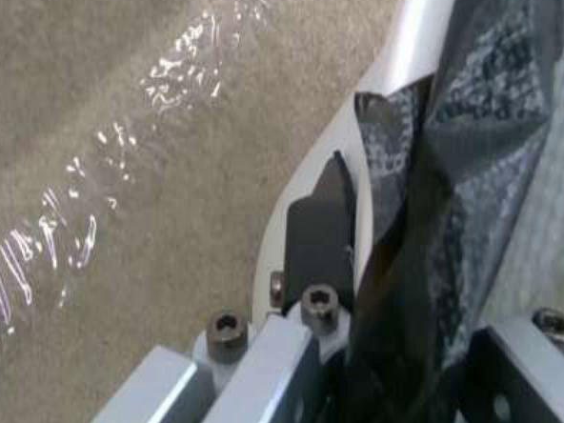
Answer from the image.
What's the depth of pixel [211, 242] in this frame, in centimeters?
36.0 cm
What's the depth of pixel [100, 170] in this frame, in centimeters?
34.0 cm
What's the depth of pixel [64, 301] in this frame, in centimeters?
31.6 cm
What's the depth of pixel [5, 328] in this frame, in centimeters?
30.0 cm
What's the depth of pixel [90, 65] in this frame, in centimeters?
35.0 cm
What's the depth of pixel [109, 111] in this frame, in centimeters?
35.0 cm
